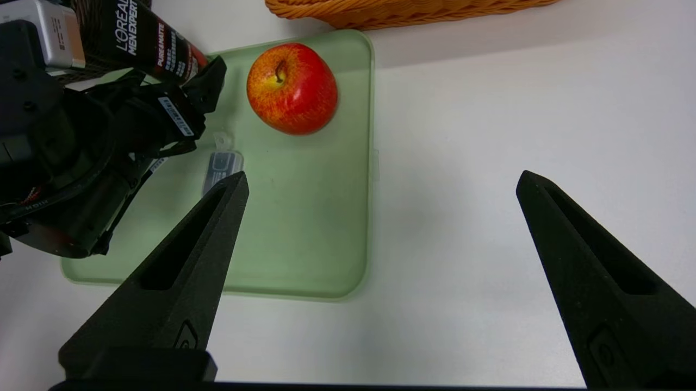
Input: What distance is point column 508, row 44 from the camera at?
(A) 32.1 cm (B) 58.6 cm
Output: A
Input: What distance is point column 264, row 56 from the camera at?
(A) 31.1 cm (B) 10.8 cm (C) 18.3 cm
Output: A
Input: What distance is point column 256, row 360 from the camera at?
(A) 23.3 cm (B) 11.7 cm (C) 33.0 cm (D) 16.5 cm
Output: C
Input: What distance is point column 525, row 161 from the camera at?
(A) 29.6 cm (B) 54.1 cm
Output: A
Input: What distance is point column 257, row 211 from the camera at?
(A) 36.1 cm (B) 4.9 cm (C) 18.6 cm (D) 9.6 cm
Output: A
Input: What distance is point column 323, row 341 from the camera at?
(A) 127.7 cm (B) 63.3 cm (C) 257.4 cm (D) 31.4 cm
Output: D
